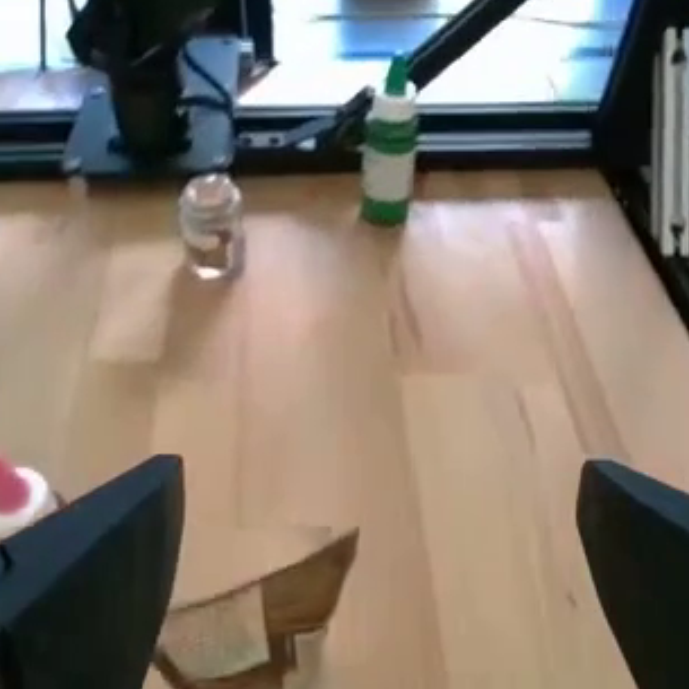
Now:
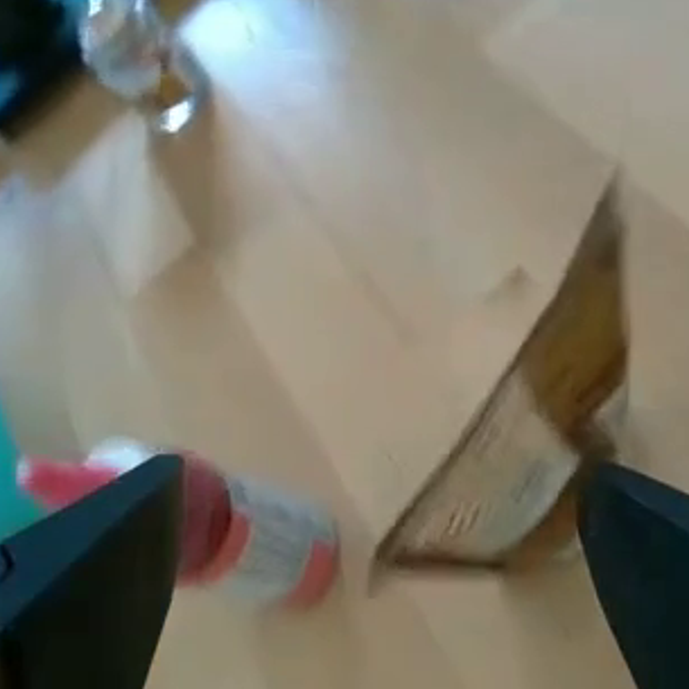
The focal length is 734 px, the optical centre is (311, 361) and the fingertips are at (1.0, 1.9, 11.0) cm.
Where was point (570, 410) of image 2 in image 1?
[282, 625]
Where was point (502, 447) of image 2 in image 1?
[233, 617]
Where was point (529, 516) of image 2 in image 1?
[226, 668]
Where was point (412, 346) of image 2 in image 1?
[234, 523]
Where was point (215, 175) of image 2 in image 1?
[203, 327]
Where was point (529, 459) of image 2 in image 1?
[246, 636]
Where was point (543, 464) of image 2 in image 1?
[251, 644]
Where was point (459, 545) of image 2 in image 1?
[179, 656]
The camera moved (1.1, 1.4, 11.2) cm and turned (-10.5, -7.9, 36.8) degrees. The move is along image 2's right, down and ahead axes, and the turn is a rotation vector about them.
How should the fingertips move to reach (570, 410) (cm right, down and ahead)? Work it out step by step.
Same point in image 1: (282, 625)
Lens distortion: small
Corrected for the turn = (282, 625) rotated by (10.5, 7.9, -36.8) degrees = (495, 428)
Parallax in x = 495 - 570 = -75 px
Pixels from centre = 495 - 311 = 184 px
Depth = (focal length × move right - pixels from centre × move ahead) / parallax = (734 × 1.1 - 184 × 11.2) / (-75) = (807.4 - 2060.8) / (-75) = -1253.4 / (-75) = 16.7 cm
Right of the camera = (x - centre x) × depth / focal length = (570 - 311) × 16.7 / 734 = 5.9 cm
Down from the camera = (y - centre y) × depth / focal length = (410 - 361) × 16.7 / 734 = 1.1 cm
Offset = (right, down, depth) - fingertips = (5.9, 1.1, 16.7) - (1.0, 1.9, 11.0) = (4.9, -0.8, 5.7) cm
Between the fingers? no
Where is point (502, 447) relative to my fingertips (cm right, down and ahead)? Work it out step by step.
Same point in image 1: (233, 617)
Lens distortion: small
Corrected for the turn = (233, 617) rotated by (10.5, 7.9, -36.8) degrees = (451, 448)
Parallax in x = 451 - 502 = -51 px
Pixels from centre = 451 - 311 = 140 px
Depth = (focal length × move right - pixels from centre × move ahead) / parallax = (734 × 1.1 - 140 × 11.2) / (-51) = (807.4 - 1568) / (-51) = -760.6 / (-51) = 14.9 cm
Right of the camera = (x - centre x) × depth / focal length = (502 - 311) × 14.9 / 734 = 3.9 cm
Down from the camera = (y - centre y) × depth / focal length = (447 - 361) × 14.9 / 734 = 1.7 cm
Offset = (right, down, depth) - fingertips = (3.9, 1.7, 14.9) - (1.0, 1.9, 11.0) = (2.9, -0.2, 3.9) cm
Between the fingers? no
